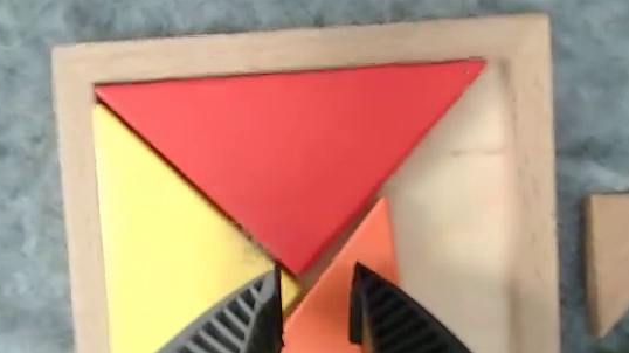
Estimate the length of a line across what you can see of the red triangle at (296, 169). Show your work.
Physical span ≈ 4.8 cm
Edge pixels: (290, 74), (303, 269)
Span in pixels = √((303 − 290)² + (269 − 74)²) = 195 px
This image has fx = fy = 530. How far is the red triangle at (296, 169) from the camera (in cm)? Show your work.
Depth = focal length × physical span / span in pixels = 530 × 4.8 / 195 = 13.0 cm
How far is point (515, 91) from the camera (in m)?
0.128
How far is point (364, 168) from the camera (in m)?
0.129
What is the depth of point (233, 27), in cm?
13.9
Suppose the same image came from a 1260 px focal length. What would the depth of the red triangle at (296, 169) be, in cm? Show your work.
Depth = focal length × physical span / span in pixels = 1260 × 4.8 / 195 = 31.0 cm
